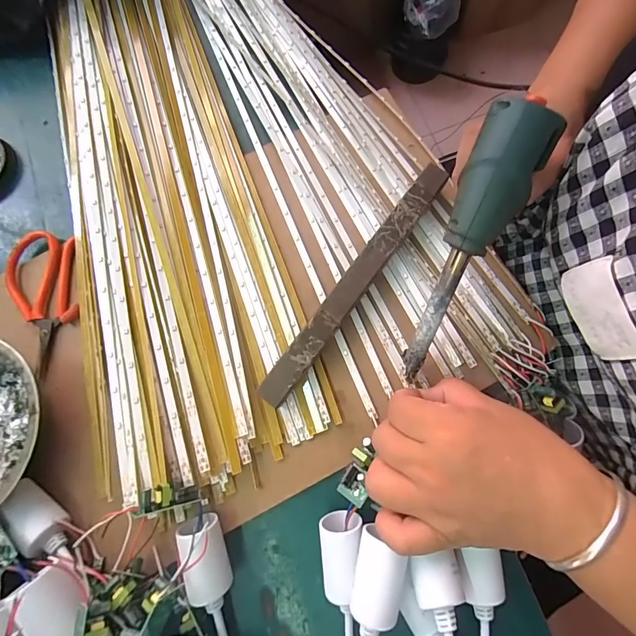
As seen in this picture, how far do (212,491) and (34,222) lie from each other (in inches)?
10.82

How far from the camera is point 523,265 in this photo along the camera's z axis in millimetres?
291

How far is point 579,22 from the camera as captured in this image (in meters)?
0.249

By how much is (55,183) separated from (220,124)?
156 millimetres

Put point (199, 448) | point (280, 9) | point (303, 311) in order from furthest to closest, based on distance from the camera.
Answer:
point (280, 9) → point (303, 311) → point (199, 448)

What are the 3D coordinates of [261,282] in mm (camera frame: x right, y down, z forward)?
(-44, -29, 297)

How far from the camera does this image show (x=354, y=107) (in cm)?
30.7

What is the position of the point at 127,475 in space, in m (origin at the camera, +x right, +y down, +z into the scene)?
(-0.125, 0.103, 0.270)

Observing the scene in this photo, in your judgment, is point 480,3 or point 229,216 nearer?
point 229,216

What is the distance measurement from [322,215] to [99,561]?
292 millimetres

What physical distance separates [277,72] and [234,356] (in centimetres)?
25.4

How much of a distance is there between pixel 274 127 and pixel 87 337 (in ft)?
0.752

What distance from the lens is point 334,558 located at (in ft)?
0.788

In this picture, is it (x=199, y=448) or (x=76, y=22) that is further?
(x=76, y=22)

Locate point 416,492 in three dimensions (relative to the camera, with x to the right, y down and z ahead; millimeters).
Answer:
(56, 96, 209)

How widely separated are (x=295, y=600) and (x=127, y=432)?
16.0cm

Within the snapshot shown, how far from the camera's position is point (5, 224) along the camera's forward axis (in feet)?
1.130

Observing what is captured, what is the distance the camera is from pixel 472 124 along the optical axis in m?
1.005

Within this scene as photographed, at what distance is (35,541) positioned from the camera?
269mm

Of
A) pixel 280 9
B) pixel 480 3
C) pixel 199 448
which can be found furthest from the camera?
pixel 480 3

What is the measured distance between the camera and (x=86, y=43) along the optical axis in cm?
33.3

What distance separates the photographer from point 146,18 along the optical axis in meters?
0.341
